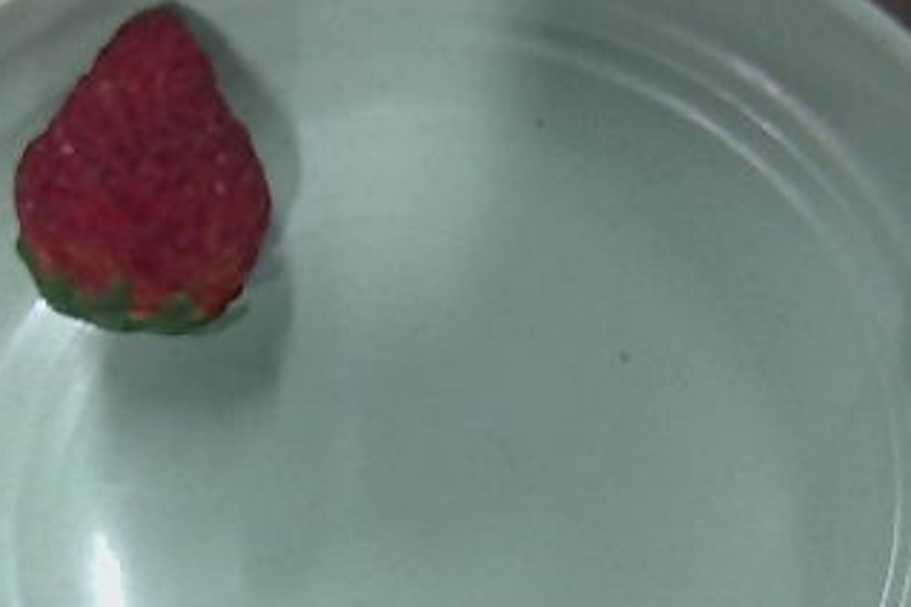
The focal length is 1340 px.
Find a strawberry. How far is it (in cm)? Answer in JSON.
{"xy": [141, 196], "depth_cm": 16.0}
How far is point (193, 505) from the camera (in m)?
0.19
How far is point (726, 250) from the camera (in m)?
0.18
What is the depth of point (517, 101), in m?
0.17
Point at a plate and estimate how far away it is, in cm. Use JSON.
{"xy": [542, 596], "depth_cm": 20.3}
